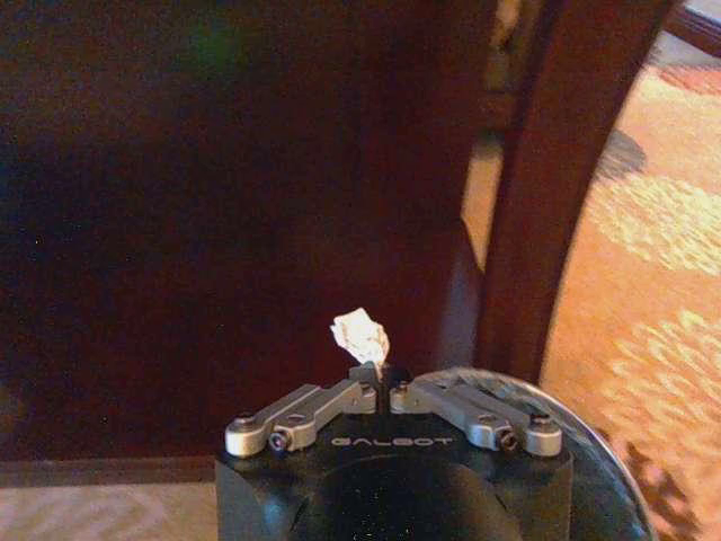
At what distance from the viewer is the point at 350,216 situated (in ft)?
2.456

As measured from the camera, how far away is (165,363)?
635 millimetres

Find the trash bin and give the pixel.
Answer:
[598, 446]

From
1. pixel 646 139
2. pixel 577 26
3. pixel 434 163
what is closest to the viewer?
pixel 577 26

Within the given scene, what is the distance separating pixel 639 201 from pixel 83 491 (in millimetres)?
1223

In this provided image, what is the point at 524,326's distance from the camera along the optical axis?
1.477ft

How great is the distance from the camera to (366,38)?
60.8 cm

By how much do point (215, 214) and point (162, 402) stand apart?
0.968 ft

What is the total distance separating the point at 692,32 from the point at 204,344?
7.573 feet

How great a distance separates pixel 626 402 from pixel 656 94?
1306 mm

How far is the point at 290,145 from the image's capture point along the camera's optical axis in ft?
2.207

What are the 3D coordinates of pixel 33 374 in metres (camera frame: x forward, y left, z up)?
(0.629, 0.466, -0.147)

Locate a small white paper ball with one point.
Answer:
(361, 334)

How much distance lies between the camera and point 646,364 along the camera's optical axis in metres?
0.709

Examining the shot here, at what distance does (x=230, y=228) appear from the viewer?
2.364ft

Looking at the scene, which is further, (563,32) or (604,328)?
(604,328)

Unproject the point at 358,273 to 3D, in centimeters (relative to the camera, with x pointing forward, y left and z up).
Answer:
(72.8, -0.5, 0.0)

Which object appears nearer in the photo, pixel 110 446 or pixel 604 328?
pixel 110 446

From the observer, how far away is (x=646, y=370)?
70.2cm
